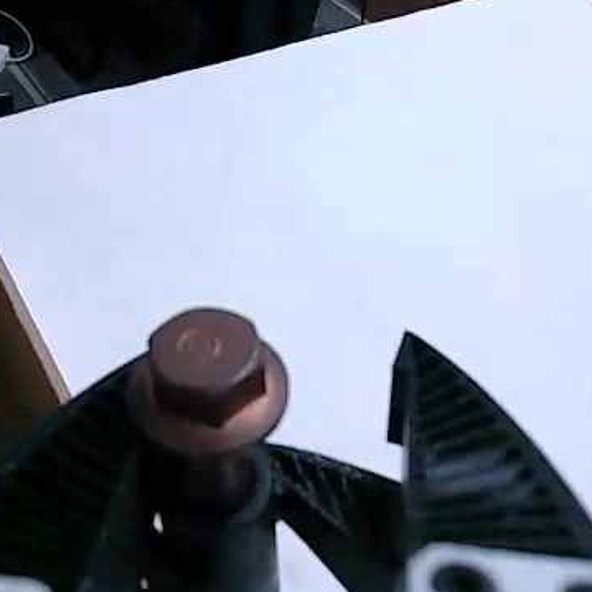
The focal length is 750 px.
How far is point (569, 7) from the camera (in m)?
0.552
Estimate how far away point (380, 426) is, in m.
0.288
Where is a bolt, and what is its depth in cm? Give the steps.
Location: (206, 365)
Endpoints: (150, 368), (264, 368)
Size in pixels = 264 - 150 = 114 px
True size ≈ 1.5 cm
Depth = focal length × true size / size in pixels = 750 × 1.5 / 114 = 9.9 cm
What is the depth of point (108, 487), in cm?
9.3
